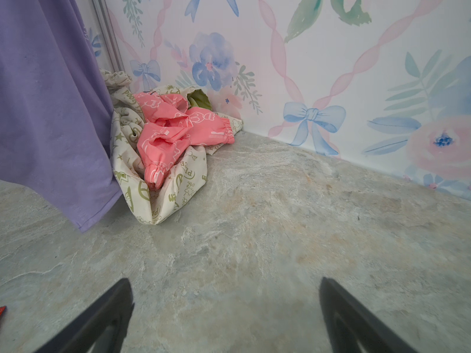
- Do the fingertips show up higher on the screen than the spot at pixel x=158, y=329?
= yes
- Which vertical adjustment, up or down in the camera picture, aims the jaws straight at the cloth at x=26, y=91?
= up
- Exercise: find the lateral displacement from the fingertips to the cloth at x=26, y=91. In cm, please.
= left 21.0
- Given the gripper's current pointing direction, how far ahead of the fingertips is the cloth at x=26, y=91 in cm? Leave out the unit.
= 16.6
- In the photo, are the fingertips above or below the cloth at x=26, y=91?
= below
